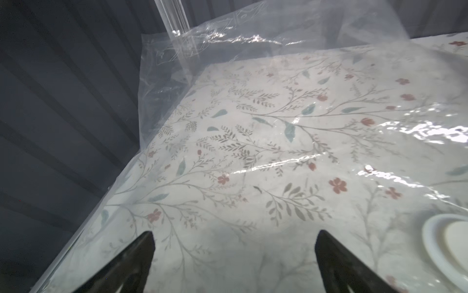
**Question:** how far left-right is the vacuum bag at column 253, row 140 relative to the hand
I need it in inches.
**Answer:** 1.1 in right

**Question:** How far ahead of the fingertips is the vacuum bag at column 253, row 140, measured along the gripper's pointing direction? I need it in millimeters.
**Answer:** Approx. 154 mm

